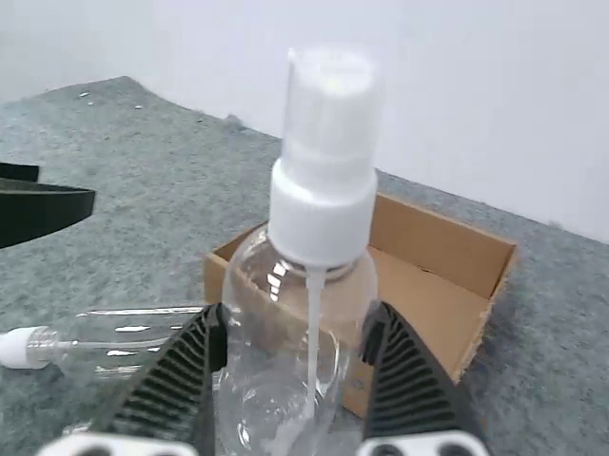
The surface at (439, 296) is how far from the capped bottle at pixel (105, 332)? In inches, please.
9.4 inches.
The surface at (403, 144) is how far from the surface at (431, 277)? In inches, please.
7.7 inches.
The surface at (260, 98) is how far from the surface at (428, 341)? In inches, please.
15.7 inches.
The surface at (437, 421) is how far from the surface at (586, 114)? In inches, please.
15.8 inches.
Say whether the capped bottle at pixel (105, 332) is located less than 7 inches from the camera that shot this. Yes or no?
No.
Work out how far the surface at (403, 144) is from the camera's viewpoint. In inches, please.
19.3 inches.
